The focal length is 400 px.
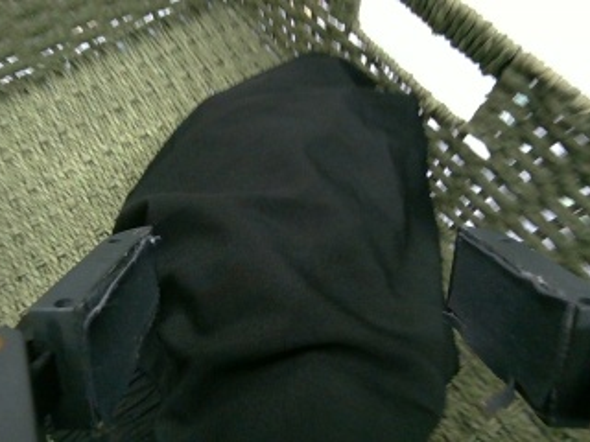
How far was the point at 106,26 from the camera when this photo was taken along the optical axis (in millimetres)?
275

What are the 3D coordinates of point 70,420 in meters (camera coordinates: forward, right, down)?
(0.063, -0.037, 0.033)

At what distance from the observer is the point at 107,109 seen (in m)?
0.256

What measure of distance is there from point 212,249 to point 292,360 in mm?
50

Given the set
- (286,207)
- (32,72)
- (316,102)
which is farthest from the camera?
(32,72)

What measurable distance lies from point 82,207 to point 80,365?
18.8cm

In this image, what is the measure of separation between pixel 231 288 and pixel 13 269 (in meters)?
0.141

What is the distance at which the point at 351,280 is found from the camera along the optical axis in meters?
0.154

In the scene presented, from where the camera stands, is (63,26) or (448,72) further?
(448,72)

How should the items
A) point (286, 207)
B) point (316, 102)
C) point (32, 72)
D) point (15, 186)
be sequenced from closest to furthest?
point (286, 207) → point (316, 102) → point (15, 186) → point (32, 72)

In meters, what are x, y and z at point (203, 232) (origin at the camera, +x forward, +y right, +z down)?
(0.155, -0.036, 0.005)

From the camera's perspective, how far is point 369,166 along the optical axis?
18.2 centimetres

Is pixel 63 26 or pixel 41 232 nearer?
pixel 41 232

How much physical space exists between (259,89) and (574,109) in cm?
13.5

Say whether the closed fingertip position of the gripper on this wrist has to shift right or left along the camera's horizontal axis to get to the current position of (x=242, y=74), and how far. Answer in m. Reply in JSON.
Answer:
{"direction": "left", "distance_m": 0.040}

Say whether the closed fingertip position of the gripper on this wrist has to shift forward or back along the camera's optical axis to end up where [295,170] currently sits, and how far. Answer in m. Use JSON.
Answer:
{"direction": "forward", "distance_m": 0.056}

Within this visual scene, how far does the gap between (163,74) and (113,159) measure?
7.3 centimetres

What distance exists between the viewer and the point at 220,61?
0.913 ft

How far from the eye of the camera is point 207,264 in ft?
0.496

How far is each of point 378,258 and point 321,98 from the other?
0.277 ft

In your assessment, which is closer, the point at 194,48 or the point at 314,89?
the point at 314,89

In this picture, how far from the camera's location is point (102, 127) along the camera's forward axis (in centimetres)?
24.9

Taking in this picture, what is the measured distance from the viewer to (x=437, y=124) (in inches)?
8.09

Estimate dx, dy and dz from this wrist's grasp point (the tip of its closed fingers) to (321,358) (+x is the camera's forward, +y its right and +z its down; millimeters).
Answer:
(28, 6, 41)

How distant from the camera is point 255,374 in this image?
0.141 metres

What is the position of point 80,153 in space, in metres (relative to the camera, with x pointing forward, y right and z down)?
(0.240, -0.133, -0.042)

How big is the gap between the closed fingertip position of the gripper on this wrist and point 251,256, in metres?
0.041
